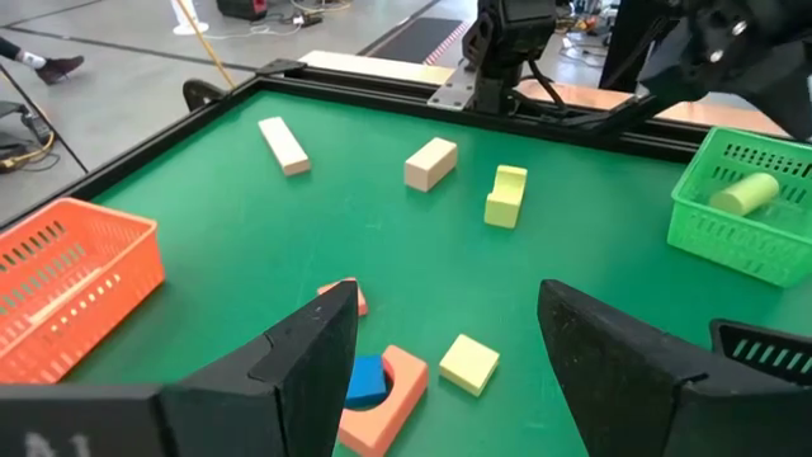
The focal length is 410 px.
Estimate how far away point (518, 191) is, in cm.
40.8
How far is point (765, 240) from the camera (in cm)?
30.3
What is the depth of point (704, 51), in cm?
26.3
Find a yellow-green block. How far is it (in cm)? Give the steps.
Location: (504, 197)
Edges: (490, 192), (521, 200)
Apparent size = sqrt((521 - 490)**2 + (200 - 192)**2) = 32 px
True size ~ 3.0 cm
Distance = focal length * true size / apparent size = 410 * 3.0 / 32 = 38.4 cm
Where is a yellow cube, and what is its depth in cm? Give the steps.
Location: (470, 362)
Edges: (447, 352), (490, 376)
Apparent size = sqrt((490 - 447)**2 + (376 - 352)**2) = 49 px
True size ~ 3.2 cm
Distance = focal length * true size / apparent size = 410 * 3.2 / 49 = 26.8 cm
